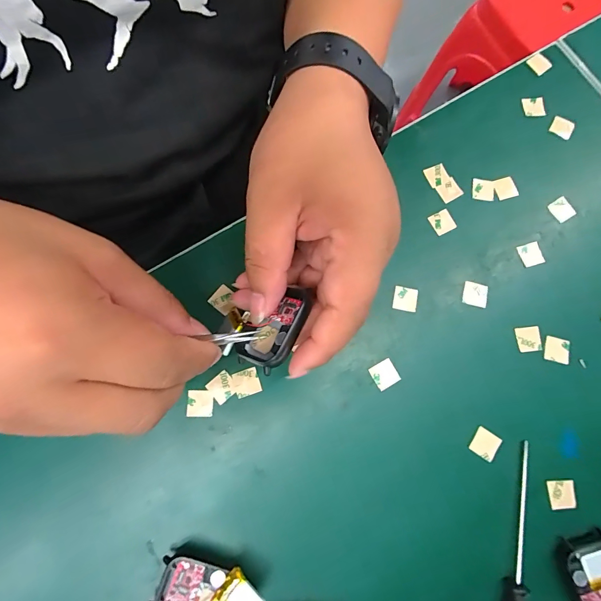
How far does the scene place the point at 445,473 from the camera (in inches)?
8.30

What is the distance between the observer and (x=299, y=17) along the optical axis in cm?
21.7

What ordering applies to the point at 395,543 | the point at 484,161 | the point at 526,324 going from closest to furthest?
the point at 395,543
the point at 526,324
the point at 484,161

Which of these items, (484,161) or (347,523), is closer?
(347,523)

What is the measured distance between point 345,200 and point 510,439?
0.580ft

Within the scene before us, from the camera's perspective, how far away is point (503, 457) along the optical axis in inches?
8.31

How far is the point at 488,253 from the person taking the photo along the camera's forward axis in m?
0.239

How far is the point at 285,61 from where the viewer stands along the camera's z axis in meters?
0.187

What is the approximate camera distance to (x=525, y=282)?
235 millimetres

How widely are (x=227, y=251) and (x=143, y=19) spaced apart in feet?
0.429

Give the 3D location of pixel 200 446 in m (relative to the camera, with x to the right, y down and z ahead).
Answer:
(-0.059, 0.086, 0.206)

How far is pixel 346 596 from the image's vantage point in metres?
0.194

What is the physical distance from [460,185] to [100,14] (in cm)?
23.2

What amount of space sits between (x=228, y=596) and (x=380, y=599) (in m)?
0.083

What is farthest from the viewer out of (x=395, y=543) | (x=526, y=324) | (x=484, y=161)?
(x=484, y=161)

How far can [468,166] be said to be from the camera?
0.251 metres

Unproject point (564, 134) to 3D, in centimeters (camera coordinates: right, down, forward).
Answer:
(19.6, -12.3, 26.0)

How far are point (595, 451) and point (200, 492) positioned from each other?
0.236 metres

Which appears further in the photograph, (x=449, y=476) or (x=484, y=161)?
(x=484, y=161)

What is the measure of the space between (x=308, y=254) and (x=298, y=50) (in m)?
0.104

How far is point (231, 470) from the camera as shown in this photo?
8.13 inches

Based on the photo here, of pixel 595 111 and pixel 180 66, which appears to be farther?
pixel 595 111

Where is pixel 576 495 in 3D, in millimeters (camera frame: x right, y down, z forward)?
(164, 116, 208)
